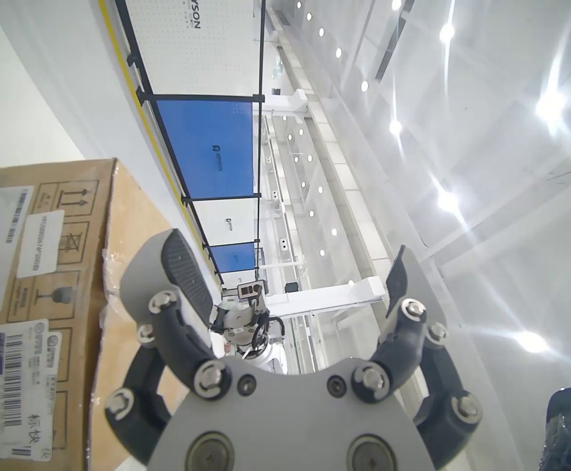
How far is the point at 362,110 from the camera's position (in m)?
5.623

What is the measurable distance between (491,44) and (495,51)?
0.148 meters

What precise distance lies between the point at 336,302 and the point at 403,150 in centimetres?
391.2

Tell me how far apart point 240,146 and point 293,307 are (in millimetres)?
4261

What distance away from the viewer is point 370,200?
5625 mm

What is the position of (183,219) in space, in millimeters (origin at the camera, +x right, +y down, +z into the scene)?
(-1585, -237, 3094)

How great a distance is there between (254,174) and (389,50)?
4.760 meters

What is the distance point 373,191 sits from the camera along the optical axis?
5.487m

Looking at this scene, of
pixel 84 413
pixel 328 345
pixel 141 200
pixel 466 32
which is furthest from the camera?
pixel 328 345

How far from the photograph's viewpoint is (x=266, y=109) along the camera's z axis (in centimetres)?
694.0

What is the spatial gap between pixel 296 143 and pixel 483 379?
8.315m

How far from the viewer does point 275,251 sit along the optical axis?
698.9 cm

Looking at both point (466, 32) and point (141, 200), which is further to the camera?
point (466, 32)

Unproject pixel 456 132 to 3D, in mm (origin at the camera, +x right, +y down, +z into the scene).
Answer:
(2968, -1855, 3686)

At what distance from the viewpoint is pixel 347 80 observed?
5.900 metres

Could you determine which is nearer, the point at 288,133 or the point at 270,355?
the point at 270,355

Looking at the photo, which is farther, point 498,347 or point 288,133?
point 288,133

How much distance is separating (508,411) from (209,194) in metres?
6.020

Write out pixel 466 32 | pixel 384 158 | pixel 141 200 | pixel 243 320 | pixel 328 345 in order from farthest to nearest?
pixel 328 345, pixel 384 158, pixel 466 32, pixel 243 320, pixel 141 200

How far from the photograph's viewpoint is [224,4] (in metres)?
1.498

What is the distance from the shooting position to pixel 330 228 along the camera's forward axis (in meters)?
6.713

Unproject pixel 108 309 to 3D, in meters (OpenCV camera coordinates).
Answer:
(-0.132, 0.054, 0.147)

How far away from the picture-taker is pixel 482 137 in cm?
332.4
